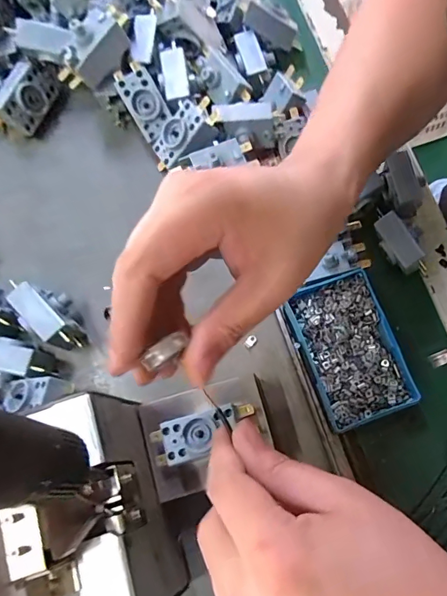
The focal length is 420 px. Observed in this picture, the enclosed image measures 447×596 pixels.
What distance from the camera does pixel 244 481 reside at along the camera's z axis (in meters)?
0.166

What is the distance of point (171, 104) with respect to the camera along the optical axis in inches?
14.79

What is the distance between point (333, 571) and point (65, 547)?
0.439 ft

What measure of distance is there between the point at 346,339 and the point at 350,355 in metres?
0.013

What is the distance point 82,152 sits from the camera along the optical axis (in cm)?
40.3

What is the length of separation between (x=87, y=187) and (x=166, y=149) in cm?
7.6

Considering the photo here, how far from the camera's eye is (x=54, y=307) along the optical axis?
0.340 metres

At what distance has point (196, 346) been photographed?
0.186 m

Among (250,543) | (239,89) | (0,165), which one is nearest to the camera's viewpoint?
(250,543)

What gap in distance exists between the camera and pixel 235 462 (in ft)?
0.581

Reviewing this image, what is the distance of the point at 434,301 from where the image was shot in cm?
32.8

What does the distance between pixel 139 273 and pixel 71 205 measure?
235 mm

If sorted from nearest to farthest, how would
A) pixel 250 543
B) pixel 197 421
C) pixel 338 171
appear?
pixel 250 543
pixel 338 171
pixel 197 421

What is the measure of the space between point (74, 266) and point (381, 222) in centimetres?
24.6

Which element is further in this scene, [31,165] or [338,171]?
[31,165]

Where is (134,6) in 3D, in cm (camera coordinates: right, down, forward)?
(-6.4, -23.6, 42.4)

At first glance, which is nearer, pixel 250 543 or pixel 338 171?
pixel 250 543

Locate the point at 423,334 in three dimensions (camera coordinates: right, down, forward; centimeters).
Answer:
(16.5, 3.2, 31.9)

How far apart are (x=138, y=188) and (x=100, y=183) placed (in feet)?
0.098

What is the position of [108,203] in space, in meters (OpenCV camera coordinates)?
(-0.085, -0.069, 0.385)

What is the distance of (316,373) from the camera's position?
317mm

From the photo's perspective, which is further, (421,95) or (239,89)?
(239,89)

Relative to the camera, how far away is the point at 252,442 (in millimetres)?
184
